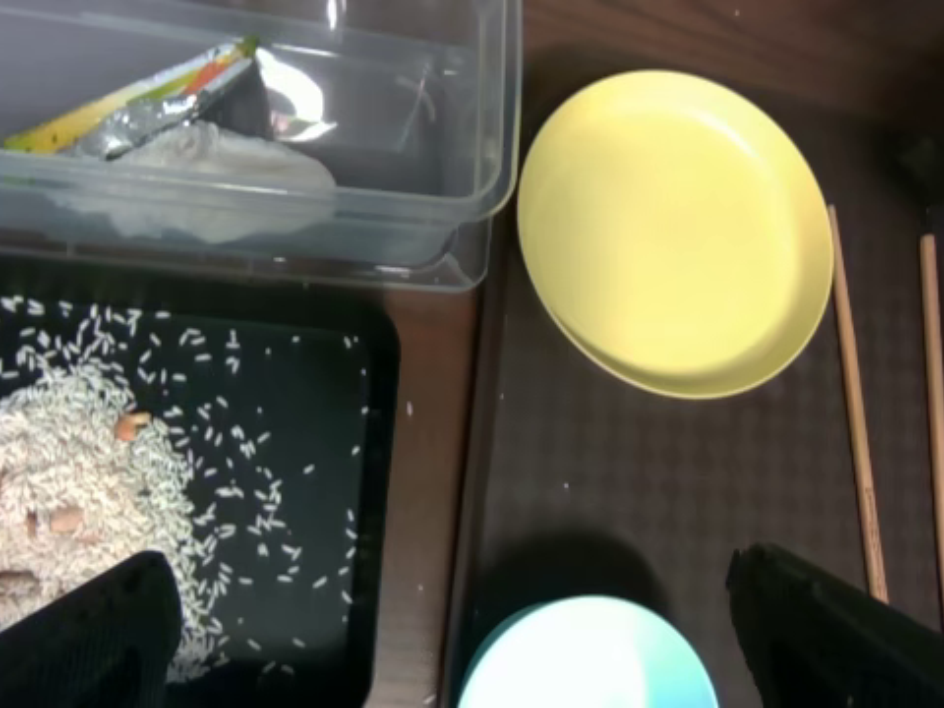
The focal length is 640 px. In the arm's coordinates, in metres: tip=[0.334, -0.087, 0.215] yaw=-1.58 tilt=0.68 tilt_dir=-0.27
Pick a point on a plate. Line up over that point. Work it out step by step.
Plate: pixel (677, 238)
Spot straight below the gripper: (352, 511)
Gap right in the image: about 0.178 m
Gap up in the image: about 0.151 m
Image right, in the arm's axes = (cos(yaw), sin(yaw)) = (cos(-1.58), sin(-1.58)) = (-0.009, -1.000)
Image up, in the arm's axes = (-sin(yaw), cos(yaw)) = (1.000, -0.009)
Move = gap right * image right + gap up * image up = 0.178 * (-0.009, -1.000) + 0.151 * (1.000, -0.009) = (0.149, -0.179) m
Target = tip + move = (0.334, -0.087) + (0.149, -0.179) = (0.483, -0.266) m
Length of the move = sqrt(0.149^2 + (-0.179)^2) = 0.233 m
Lined up already (within 0.02 m)? 0.233 >= 0.02, so no
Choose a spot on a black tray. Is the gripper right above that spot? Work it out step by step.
Black tray: pixel (319, 351)
Spot straight below the gripper: (352, 511)
Gap right in the image: about -0.019 m
Gap up in the image: about 0.077 m
Image right, in the arm's axes = (cos(yaw), sin(yaw)) = (cos(-1.58), sin(-1.58)) = (-0.009, -1.000)
Image up, in the arm's axes = (-sin(yaw), cos(yaw)) = (1.000, -0.009)
Move = gap right * image right + gap up * image up = -0.019 * (-0.009, -1.000) + 0.077 * (1.000, -0.009) = (0.077, 0.018) m
Target = tip + move = (0.334, -0.087) + (0.077, 0.018) = (0.411, -0.069) m
Length of the move = sqrt(0.077^2 + 0.018^2) = 0.079 m
Lined up (within 0.02 m)? 0.079 >= 0.02, so no
